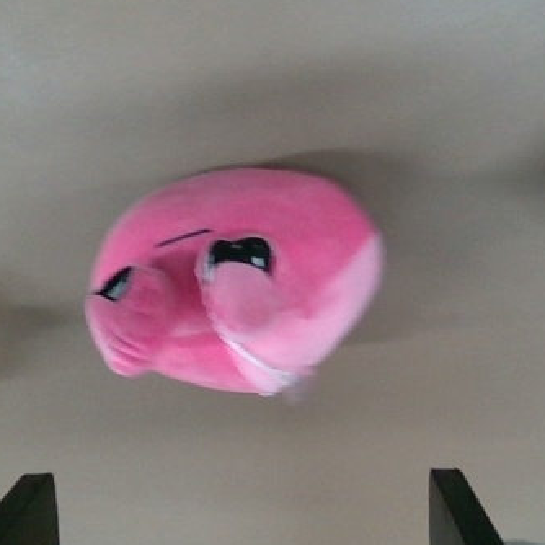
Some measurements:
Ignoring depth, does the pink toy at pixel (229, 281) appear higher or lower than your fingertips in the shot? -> higher
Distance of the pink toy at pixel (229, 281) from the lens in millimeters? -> 300
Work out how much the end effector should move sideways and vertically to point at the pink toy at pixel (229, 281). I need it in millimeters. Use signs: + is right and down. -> [-15, -30]
